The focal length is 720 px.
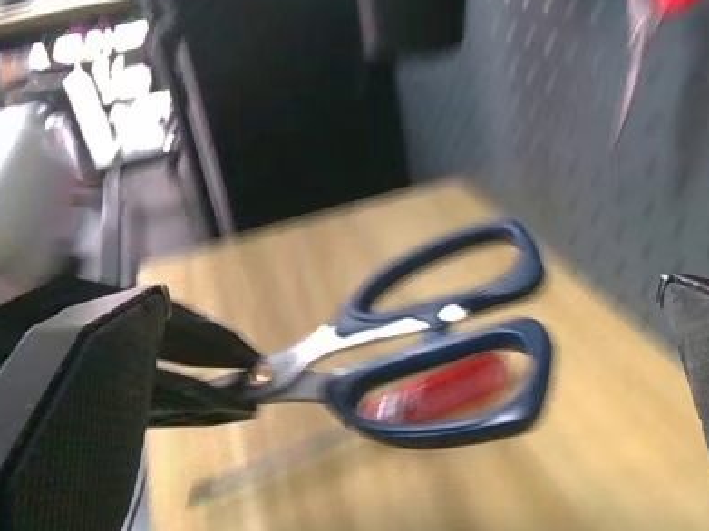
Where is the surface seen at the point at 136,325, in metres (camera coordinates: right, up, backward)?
(-0.028, -0.008, -0.093)

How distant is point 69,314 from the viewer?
88mm

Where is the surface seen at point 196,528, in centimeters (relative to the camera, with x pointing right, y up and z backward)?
(-7.5, -12.6, -34.3)

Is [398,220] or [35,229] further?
[398,220]

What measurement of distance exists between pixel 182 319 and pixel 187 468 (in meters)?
0.160

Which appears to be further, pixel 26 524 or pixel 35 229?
pixel 35 229

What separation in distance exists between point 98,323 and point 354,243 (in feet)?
1.588

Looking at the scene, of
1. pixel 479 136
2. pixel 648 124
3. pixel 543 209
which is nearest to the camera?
pixel 648 124

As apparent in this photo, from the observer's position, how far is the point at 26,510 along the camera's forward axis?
0.065 metres

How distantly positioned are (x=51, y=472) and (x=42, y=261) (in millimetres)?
132

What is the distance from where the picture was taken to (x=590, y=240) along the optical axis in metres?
0.430

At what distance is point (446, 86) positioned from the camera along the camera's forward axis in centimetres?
59.9

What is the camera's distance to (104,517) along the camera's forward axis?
0.080 meters

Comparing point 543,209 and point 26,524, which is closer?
point 26,524

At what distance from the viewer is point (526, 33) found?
1.413ft

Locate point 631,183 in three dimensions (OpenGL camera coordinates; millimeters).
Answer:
(144, 42, -370)

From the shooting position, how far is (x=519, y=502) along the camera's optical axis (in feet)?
1.047

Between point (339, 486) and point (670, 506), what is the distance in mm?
147

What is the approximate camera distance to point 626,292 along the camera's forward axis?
0.406 m

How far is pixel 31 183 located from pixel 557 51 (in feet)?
1.043

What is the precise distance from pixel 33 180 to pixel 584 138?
314 mm

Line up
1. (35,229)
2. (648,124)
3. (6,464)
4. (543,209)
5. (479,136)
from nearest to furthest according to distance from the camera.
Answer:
(6,464) < (35,229) < (648,124) < (543,209) < (479,136)

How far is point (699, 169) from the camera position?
31.5cm
